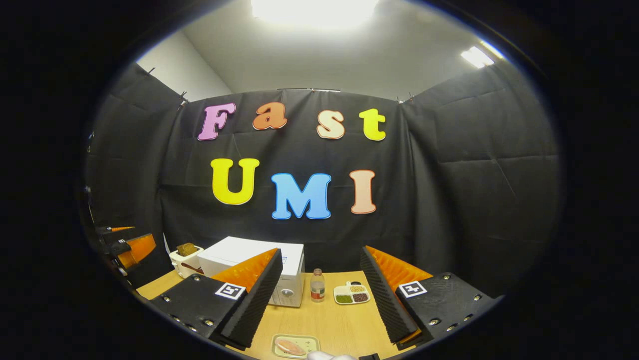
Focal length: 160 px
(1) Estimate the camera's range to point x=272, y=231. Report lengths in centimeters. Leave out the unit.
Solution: 89.5
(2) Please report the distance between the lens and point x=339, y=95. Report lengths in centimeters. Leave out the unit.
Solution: 105.5
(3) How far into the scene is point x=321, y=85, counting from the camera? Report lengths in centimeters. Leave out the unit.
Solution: 203.8
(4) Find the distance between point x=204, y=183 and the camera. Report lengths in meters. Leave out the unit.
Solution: 0.859
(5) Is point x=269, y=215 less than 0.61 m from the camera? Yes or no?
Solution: No
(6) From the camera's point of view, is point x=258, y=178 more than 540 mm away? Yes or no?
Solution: Yes
